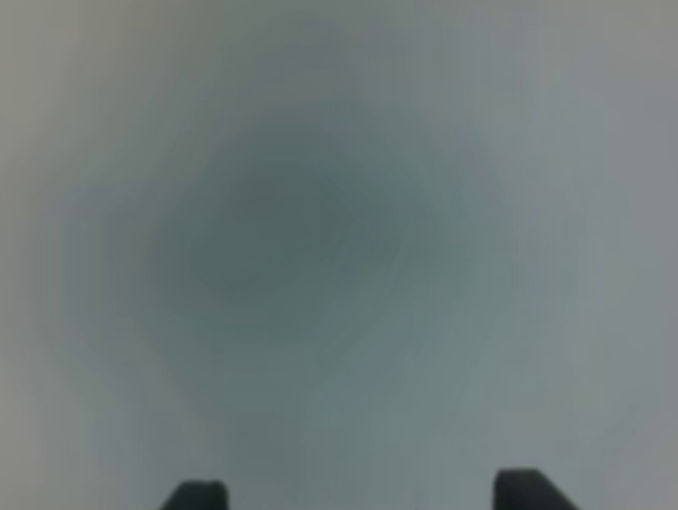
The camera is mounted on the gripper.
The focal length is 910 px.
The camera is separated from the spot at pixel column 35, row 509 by 30.0 centimetres.
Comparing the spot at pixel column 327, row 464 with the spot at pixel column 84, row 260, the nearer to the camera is the spot at pixel column 84, row 260.
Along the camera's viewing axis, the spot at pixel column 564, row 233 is 36.0 centimetres out.
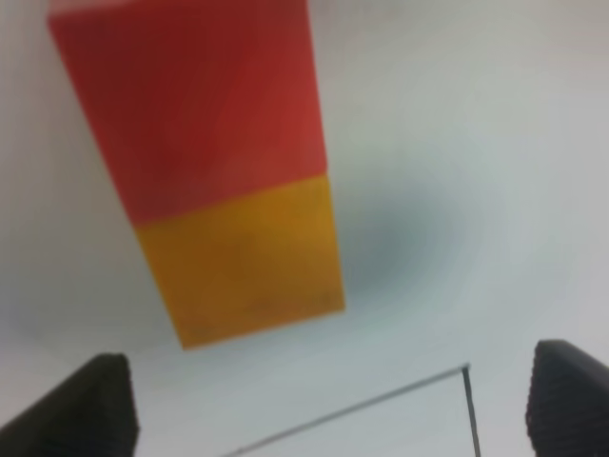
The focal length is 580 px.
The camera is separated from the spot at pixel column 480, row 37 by 15.3 centimetres.
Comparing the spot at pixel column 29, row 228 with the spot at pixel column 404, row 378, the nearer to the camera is the spot at pixel column 29, row 228.
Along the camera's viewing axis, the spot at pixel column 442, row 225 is 19.0 centimetres out.
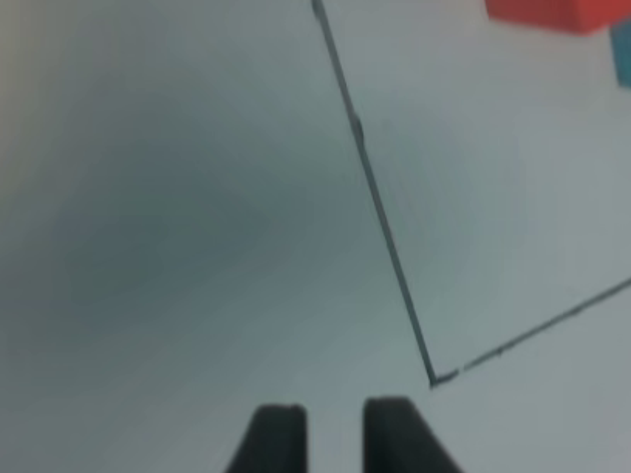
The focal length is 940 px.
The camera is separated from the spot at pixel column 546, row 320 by 32.0 centimetres.
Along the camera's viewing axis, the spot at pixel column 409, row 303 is 29.1 centimetres out.
